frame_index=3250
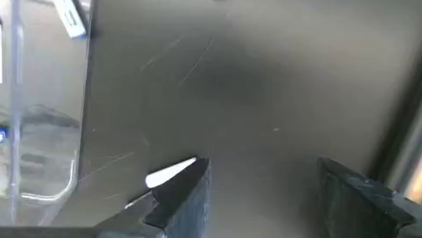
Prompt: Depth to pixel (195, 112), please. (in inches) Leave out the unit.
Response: 8.3

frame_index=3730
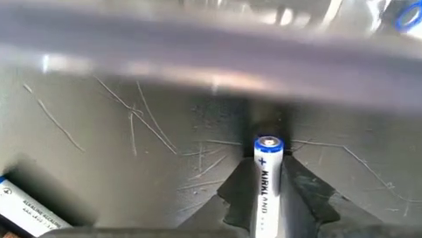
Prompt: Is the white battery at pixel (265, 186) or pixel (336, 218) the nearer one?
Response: pixel (336, 218)

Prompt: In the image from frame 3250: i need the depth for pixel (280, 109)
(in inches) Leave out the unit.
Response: 8.2

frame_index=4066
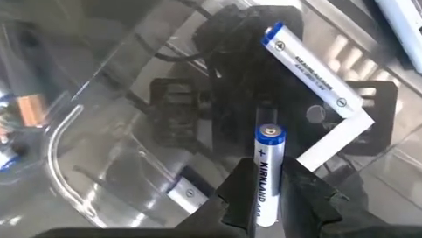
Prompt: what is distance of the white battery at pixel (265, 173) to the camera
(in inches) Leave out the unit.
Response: 3.9

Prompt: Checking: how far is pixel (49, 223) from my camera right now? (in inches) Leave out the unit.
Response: 5.9

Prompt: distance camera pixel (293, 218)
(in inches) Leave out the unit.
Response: 3.2

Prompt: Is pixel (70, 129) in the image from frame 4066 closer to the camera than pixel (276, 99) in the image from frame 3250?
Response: Yes.

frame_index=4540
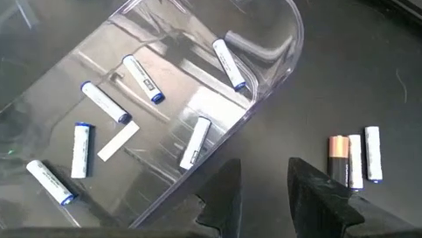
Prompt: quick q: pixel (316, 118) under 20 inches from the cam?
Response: Yes.

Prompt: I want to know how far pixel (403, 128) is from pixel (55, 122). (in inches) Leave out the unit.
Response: 11.3

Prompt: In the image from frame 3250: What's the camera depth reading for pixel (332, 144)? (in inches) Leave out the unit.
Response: 8.5

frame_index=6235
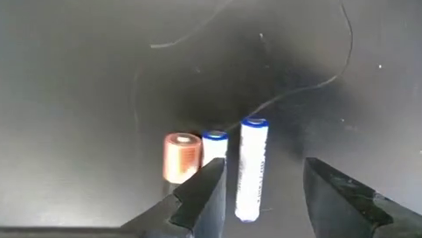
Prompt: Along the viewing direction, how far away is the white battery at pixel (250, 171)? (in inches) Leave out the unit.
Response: 4.4

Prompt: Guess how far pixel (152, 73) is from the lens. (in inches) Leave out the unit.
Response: 4.4

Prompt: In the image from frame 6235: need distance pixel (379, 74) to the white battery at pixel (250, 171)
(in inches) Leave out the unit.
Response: 2.4

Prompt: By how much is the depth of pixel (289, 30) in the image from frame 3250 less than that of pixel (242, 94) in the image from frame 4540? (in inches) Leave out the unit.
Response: 1.6

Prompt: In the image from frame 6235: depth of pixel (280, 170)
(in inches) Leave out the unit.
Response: 4.6

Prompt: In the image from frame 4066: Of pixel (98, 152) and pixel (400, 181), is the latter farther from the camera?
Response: No.

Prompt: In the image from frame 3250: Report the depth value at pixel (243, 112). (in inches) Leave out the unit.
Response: 8.3

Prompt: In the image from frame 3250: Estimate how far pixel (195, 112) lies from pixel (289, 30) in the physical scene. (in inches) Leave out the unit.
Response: 3.5

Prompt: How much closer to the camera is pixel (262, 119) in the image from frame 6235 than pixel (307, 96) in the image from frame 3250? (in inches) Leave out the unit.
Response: 3.7

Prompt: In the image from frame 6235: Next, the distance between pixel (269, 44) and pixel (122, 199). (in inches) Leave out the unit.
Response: 3.7

